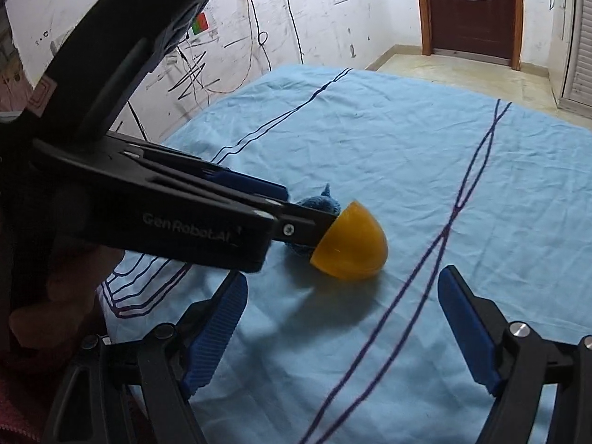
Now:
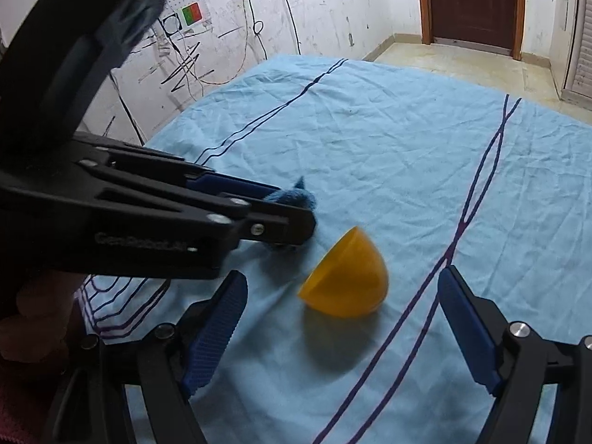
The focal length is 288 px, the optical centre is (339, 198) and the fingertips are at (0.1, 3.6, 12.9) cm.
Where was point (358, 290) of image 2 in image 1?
[362, 257]
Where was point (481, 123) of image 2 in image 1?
[473, 124]
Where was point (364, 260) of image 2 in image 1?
[366, 230]
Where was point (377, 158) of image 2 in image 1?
[380, 155]
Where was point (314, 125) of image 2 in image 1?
[323, 127]
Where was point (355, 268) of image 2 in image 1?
[359, 236]
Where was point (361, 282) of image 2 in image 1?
[364, 250]
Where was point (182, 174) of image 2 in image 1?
[202, 170]
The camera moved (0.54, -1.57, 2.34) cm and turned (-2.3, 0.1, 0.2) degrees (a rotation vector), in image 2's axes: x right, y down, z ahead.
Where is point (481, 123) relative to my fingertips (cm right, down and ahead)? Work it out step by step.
In image 1: (473, 124)
Lens distortion: large, but it mostly cancels out here
Without the rotation = (473, 124) rotated by (2.3, -0.1, -0.2) degrees = (474, 111)
Parallax in y = 111 − 123 = -12 px
Pixels from centre = 111 − 198 = -87 px
Depth = (focal length × move down − pixels from centre × move ahead) / parallax = (288 × (-1.57) − (-87) × 2.34) / (-12) = (-452.16 − (-203.58)) / (-12) = -248.58 / (-12) = 20.7 cm
Right of the camera ≈ 11.5 cm
Down from the camera ≈ -6.1 cm
Offset = (right, down, depth) − fingertips = (11.5, -6.1, 20.7) − (0.1, 3.6, 12.9) = (11.4, -9.7, 7.8) cm
Between the fingers? no
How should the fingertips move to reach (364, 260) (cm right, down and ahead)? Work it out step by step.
In image 1: (366, 230)
Lens distortion: small
Without the rotation = (366, 230) rotated by (2.3, -0.1, -0.2) degrees = (365, 218)
Parallax in y = 218 − 260 = -42 px
Pixels from centre = 218 − 198 = 20 px
Depth = (focal length × move down − pixels from centre × move ahead) / parallax = (288 × (-1.57) − 20 × 2.34) / (-42) = (-452.16 − 46.8) / (-42) = -498.96 / (-42) = 11.9 cm
Right of the camera = (x − centre x) × depth / focal length = (364 − 339) × 11.9 / 288 = 1.0 cm
Down from the camera = (y − centre y) × depth / focal length = (260 − 198) × 11.9 / 288 = 2.6 cm
Offset = (right, down, depth) − fingertips = (1.0, 2.6, 11.9) − (0.1, 3.6, 12.9) = (0.9, -1.0, -1.0) cm
Between the fingers? maybe
